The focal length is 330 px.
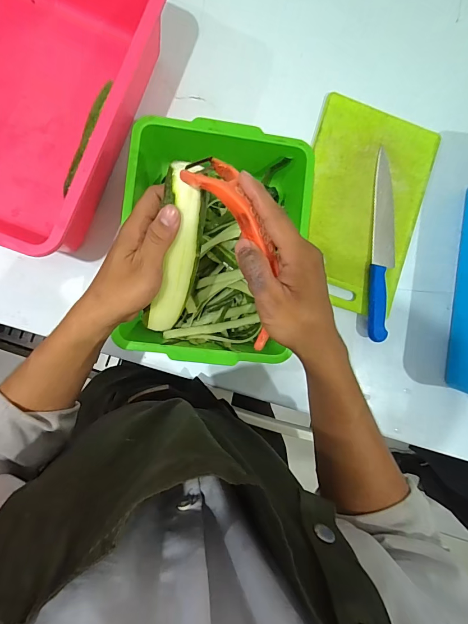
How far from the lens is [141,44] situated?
39.3 centimetres

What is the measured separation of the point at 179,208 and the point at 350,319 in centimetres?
37.5

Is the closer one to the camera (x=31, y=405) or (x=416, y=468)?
(x=31, y=405)

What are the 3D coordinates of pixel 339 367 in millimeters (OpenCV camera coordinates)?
(94, 49, 297)

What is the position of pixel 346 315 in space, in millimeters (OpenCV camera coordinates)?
(187, 5, 555)

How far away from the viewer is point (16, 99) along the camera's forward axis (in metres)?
0.495

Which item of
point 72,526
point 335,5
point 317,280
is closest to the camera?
point 72,526

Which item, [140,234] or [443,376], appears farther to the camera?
[443,376]

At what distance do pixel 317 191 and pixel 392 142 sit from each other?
159 mm

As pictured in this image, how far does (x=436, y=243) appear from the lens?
56.7 cm

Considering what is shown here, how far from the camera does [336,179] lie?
54.3 cm

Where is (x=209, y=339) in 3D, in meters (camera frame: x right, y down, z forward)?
(-0.034, 0.037, 0.461)

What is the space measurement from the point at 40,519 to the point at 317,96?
0.649 metres

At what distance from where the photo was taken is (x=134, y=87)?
0.494m

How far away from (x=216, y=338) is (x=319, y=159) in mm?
336

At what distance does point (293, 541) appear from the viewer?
20.8 centimetres

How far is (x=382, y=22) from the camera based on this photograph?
0.610m

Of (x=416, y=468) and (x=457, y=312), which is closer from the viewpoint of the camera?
(x=457, y=312)

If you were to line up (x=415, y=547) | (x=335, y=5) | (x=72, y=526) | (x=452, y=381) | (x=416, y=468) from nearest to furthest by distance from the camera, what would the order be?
(x=72, y=526), (x=415, y=547), (x=452, y=381), (x=335, y=5), (x=416, y=468)

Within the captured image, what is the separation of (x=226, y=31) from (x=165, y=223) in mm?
471

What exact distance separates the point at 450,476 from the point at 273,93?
1.263m

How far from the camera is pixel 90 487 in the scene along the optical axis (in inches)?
8.42

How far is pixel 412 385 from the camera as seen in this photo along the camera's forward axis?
560 millimetres
